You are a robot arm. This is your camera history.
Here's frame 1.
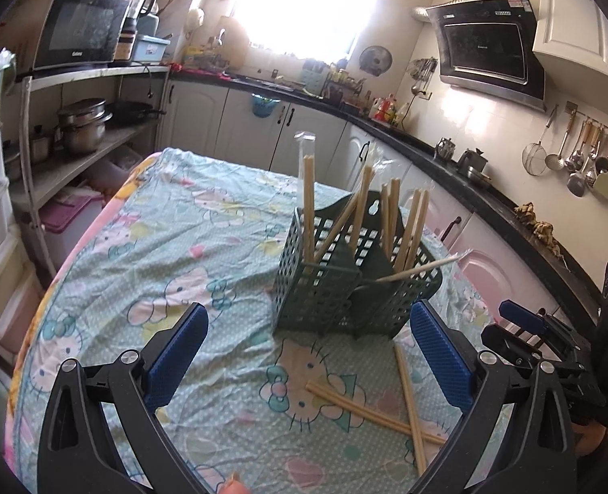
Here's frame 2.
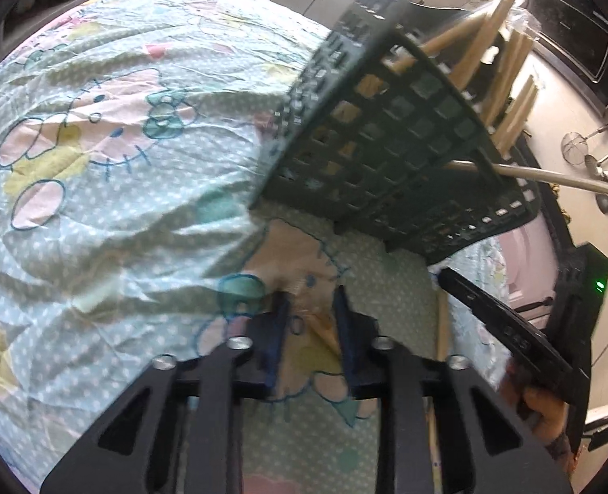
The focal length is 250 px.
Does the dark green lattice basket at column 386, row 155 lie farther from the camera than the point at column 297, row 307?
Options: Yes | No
No
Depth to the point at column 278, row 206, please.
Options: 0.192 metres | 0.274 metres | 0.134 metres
0.134 metres
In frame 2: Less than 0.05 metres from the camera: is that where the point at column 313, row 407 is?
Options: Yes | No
No
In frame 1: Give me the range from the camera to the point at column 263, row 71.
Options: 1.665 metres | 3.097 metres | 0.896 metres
1.665 metres
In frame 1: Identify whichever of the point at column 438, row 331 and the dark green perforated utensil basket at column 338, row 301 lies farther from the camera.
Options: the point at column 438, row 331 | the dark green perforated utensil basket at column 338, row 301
the dark green perforated utensil basket at column 338, row 301
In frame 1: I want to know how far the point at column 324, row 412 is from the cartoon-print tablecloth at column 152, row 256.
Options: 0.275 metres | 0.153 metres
0.275 metres
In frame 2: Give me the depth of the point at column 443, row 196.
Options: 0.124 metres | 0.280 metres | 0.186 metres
0.124 metres
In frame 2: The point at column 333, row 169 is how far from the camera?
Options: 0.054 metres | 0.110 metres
0.110 metres
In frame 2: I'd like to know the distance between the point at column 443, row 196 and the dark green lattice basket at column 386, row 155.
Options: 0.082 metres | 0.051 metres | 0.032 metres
0.051 metres
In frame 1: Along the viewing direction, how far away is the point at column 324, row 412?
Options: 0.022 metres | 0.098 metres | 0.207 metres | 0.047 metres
0.207 metres
